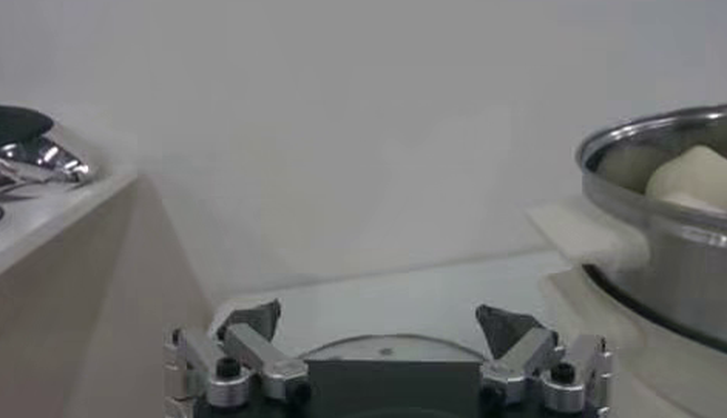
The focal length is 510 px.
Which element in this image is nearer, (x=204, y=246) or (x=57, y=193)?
(x=57, y=193)

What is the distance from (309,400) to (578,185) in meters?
0.599

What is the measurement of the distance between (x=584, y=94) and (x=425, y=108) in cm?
19.6

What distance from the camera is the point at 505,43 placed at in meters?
0.600

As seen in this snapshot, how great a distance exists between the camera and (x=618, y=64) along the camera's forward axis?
0.604m

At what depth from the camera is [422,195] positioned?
0.669m

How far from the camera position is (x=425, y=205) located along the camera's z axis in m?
0.674

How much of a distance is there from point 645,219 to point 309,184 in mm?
449

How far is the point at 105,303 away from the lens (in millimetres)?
733

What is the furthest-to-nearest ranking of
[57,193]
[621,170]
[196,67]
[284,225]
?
[284,225] → [196,67] → [57,193] → [621,170]

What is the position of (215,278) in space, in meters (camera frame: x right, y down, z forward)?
(-0.209, 0.097, 0.717)

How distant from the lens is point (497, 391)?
15.1cm

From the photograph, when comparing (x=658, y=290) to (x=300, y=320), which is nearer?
(x=658, y=290)

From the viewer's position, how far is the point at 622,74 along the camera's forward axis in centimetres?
60.9

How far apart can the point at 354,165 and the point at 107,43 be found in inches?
13.28

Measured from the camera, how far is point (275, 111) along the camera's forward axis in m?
0.633

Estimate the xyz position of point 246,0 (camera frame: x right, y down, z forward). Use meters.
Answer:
(-0.139, -0.246, 0.588)

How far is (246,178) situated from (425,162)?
0.768ft

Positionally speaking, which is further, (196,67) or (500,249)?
(500,249)

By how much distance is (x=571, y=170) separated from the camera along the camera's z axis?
655 mm

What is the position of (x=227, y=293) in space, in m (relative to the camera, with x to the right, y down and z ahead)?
(-0.193, 0.120, 0.724)

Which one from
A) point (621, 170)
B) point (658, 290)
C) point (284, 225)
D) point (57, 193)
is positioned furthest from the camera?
point (284, 225)

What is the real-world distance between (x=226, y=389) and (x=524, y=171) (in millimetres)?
576
